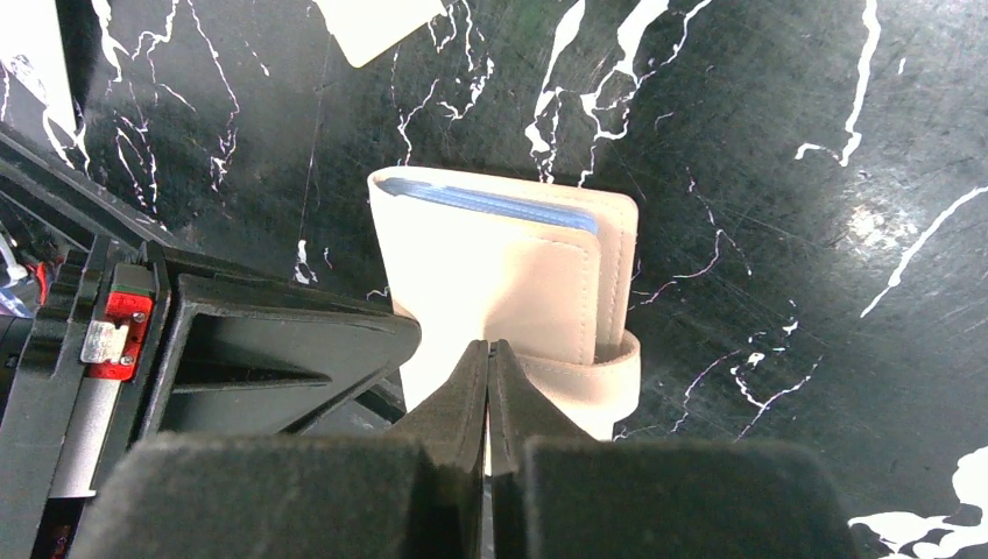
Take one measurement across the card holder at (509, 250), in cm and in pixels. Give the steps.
Physical size ≈ 7.7 cm
Opposite edges: (390, 285), (625, 318)
Size in pixels = √((625 − 390)² + (318 − 285)²) = 237 px
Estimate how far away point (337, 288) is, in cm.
19.9
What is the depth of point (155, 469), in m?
0.033
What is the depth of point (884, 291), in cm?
11.7
